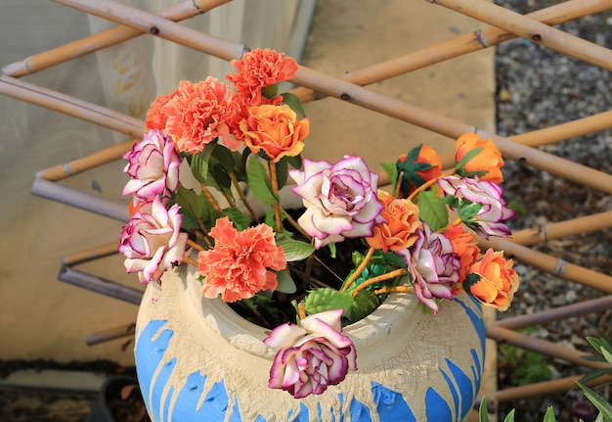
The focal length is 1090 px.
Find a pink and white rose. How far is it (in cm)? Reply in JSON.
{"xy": [311, 354], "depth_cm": 104.5}
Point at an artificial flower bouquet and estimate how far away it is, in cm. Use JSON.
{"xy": [313, 237], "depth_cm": 111.6}
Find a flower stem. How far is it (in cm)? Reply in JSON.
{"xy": [276, 193], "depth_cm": 121.9}
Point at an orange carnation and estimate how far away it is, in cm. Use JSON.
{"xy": [240, 261], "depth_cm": 108.1}
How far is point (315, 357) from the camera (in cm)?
104.5
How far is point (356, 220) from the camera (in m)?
1.09
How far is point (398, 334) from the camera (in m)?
1.18
